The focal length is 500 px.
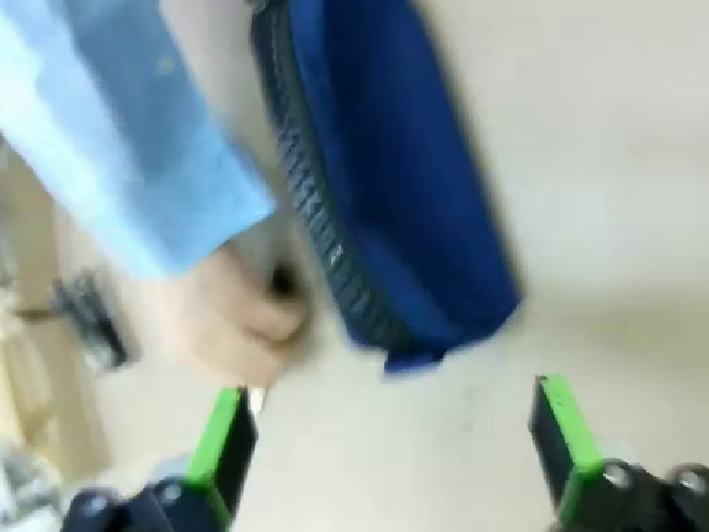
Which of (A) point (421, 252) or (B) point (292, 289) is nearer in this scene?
(A) point (421, 252)

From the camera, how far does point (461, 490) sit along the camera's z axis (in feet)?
0.96

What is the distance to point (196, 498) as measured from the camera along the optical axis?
0.09 metres

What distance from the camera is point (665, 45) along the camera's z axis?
19.0 cm

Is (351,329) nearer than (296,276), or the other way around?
(351,329)

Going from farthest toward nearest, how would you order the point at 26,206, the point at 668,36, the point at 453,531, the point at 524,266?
1. the point at 26,206
2. the point at 453,531
3. the point at 524,266
4. the point at 668,36

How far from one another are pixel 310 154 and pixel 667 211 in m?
0.17

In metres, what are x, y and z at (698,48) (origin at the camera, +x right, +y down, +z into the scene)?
(0.162, -0.103, 0.180)

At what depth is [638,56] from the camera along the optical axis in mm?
199

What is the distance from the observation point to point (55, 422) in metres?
0.55

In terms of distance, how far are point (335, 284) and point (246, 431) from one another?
0.10 meters

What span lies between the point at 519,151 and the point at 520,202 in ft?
0.09

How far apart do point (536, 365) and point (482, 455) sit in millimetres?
70

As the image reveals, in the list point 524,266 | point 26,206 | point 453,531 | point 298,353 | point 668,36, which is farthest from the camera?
point 26,206

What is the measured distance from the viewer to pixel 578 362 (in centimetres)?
24.0

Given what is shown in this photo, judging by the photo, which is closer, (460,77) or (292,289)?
(460,77)

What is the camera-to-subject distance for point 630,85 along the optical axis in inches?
8.05

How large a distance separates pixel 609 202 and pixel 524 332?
8.3 centimetres

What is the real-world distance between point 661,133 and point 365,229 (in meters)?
0.15

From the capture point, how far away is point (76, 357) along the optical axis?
0.58m

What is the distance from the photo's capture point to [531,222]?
0.25m

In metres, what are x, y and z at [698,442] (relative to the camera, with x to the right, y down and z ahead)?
(0.176, 0.090, 0.202)

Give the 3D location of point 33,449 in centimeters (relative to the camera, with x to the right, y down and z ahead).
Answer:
(-51.9, 29.4, 65.3)
